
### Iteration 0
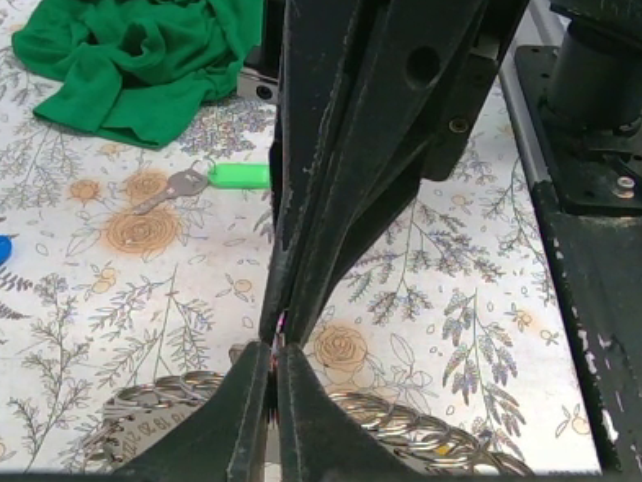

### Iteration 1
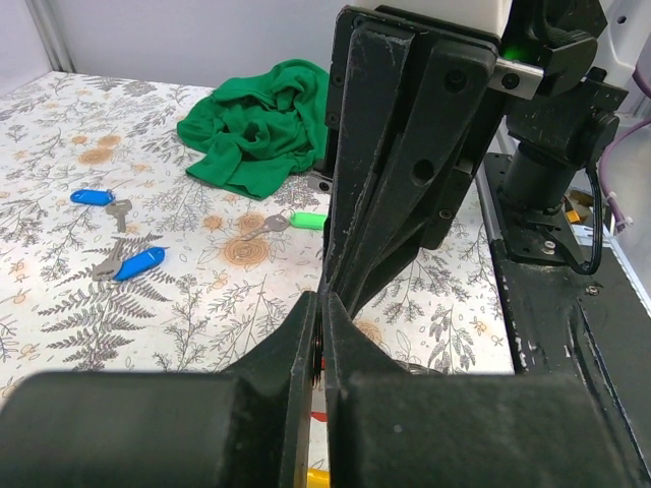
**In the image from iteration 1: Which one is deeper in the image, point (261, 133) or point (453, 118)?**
point (261, 133)

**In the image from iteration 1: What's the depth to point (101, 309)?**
316 mm

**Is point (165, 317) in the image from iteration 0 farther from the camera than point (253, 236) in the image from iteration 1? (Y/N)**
N

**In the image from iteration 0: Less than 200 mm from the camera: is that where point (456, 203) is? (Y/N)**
N

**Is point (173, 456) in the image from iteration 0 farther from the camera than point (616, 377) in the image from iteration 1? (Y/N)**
N

